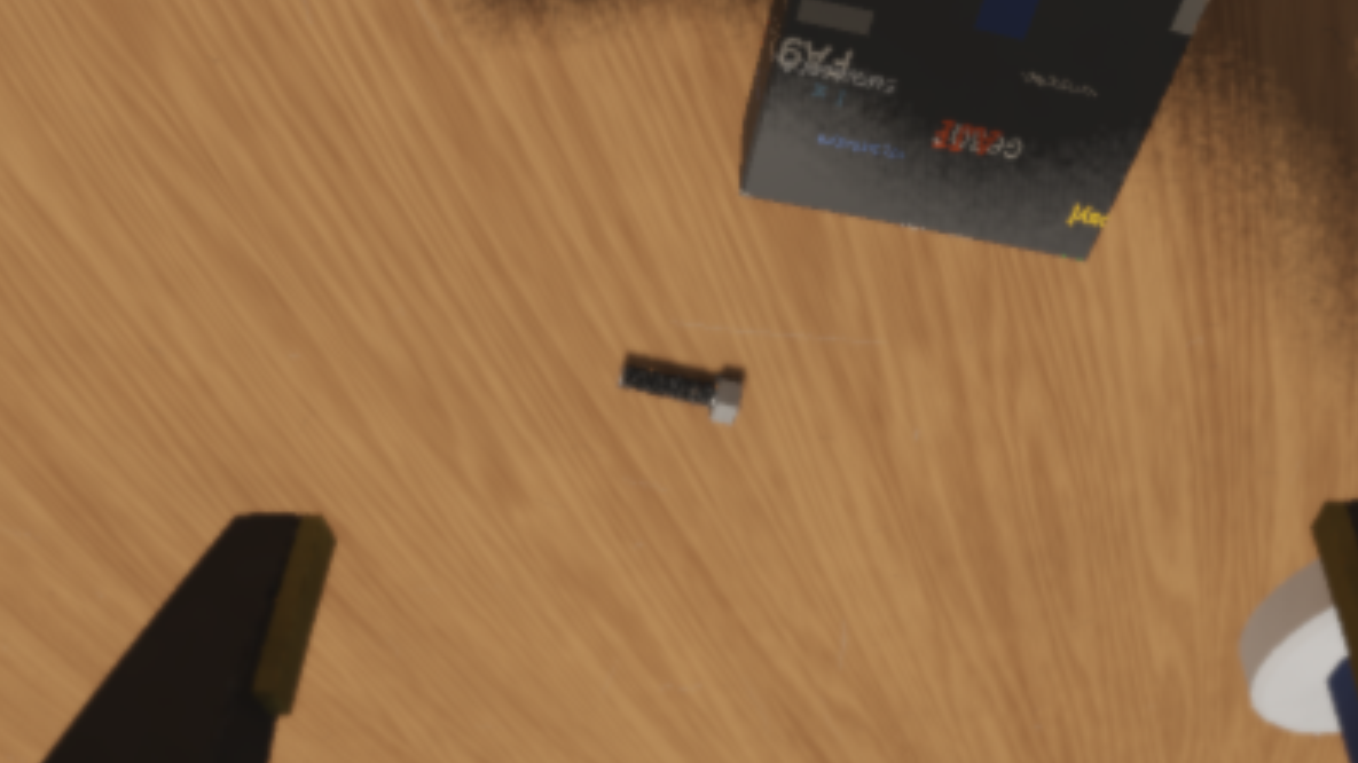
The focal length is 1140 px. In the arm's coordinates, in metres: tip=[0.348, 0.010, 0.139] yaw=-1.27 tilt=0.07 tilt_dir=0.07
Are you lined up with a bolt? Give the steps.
Bolt: pixel (689, 390)
Going straight down, the gripper lands at: (807, 65)
Gap right in the image ≈ -0.026 m
Gap up in the image ≈ -0.087 m
Image right, in the arm's axes = (cos(yaw), sin(yaw)) = (cos(-1.27), sin(-1.27)) = (0.296, -0.955)
Image up, in the arm's axes = (-sin(yaw), cos(yaw)) = (0.955, 0.296)
Move = gap right · image right + gap up · image up = -0.026 · (0.296, -0.955) + (-0.087) · (0.955, 0.296) = (-0.091, -0.001) m
New position = tip + move = (0.348, 0.010) + (-0.091, -0.001) = (0.257, 0.009) m
Distance to move = √((-0.091)² + (-0.001)²) = 0.091 m
Lined up (within 0.02 m)? 0.091 ≥ 0.02, so no
